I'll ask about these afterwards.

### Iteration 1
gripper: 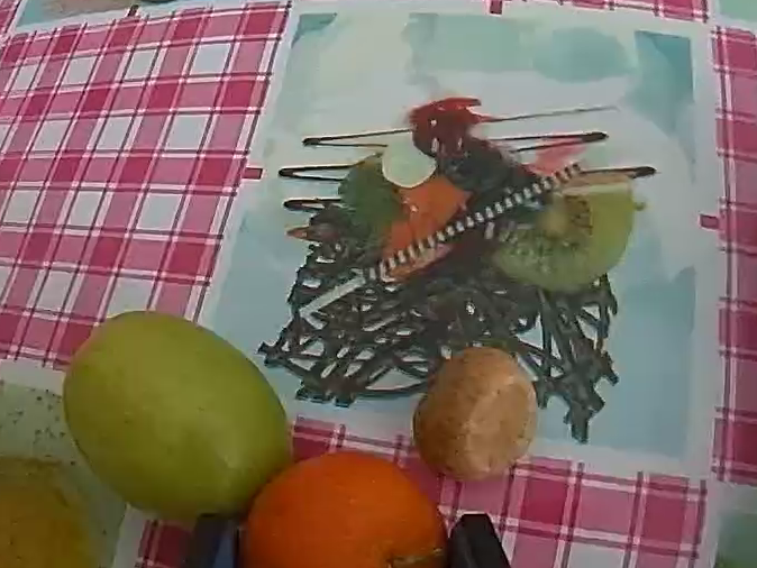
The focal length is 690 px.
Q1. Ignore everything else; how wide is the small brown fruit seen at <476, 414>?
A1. 0.9 inches


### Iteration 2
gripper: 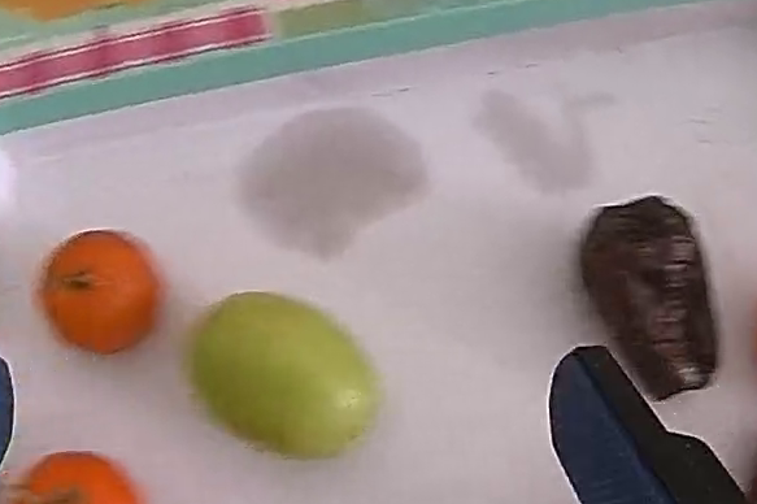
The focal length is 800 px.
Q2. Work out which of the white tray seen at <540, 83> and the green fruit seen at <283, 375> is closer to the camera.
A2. It's the green fruit.

